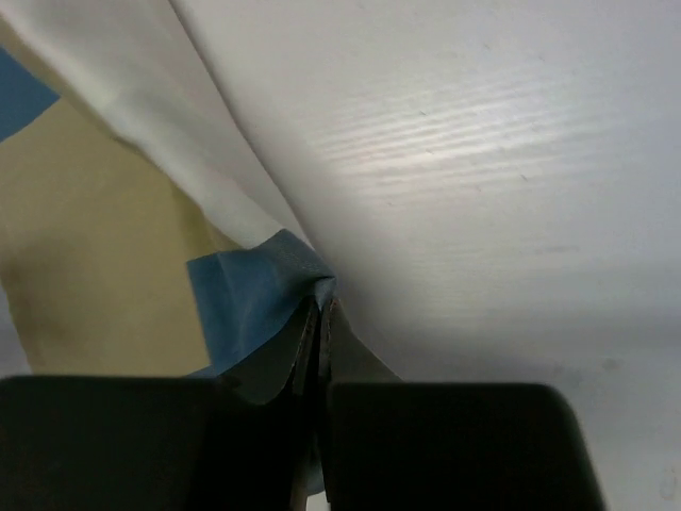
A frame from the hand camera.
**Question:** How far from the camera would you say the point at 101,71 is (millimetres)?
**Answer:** Roughly 204 millimetres.

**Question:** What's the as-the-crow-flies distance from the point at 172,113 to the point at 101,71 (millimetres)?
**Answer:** I'd say 41 millimetres.

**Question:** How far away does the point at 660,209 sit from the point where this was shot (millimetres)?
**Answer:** Approximately 159 millimetres.

